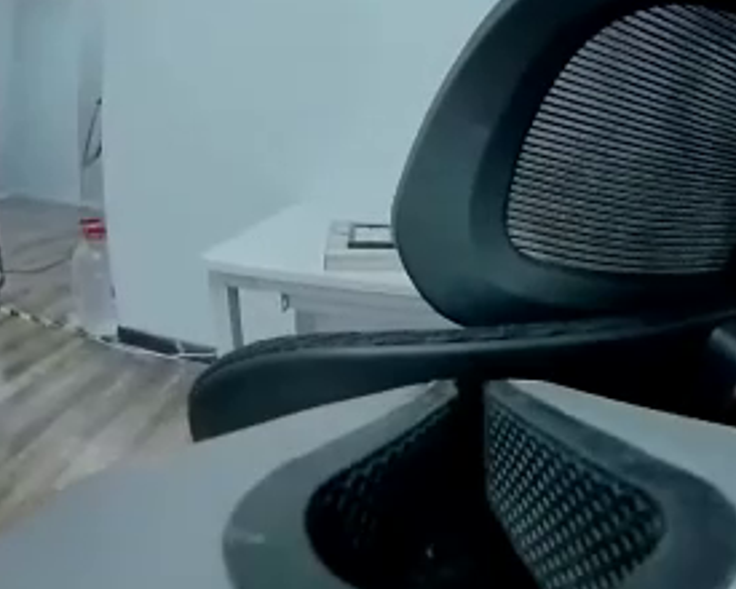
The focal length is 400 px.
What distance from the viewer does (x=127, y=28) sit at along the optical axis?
1.36m

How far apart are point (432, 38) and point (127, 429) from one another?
1774 mm

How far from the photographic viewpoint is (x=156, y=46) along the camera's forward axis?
1.36m

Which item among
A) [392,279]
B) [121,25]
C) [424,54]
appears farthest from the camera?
[121,25]

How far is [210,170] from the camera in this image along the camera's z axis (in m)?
1.52

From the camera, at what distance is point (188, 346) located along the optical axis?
1.89 metres

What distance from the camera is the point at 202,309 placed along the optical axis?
178.9 cm

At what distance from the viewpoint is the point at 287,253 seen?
0.99 meters

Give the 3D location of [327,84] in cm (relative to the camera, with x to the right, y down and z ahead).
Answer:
(-16.5, -70.6, 128.5)

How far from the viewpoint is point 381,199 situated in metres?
1.42

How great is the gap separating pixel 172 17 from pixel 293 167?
767 mm

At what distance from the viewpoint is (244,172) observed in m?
1.49

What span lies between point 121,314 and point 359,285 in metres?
1.57

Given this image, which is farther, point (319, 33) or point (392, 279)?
point (319, 33)

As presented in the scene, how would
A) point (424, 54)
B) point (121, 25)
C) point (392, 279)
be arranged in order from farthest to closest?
point (121, 25), point (424, 54), point (392, 279)

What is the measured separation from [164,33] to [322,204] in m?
0.93

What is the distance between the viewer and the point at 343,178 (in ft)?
4.63

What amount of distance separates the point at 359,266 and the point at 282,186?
0.73m

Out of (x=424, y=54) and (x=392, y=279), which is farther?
(x=424, y=54)

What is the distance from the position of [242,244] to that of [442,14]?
953 millimetres

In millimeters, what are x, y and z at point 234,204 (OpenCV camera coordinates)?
(-520, -325, 1552)

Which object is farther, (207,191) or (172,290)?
(172,290)

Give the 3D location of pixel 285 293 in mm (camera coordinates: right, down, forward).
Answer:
(-188, -1, 954)
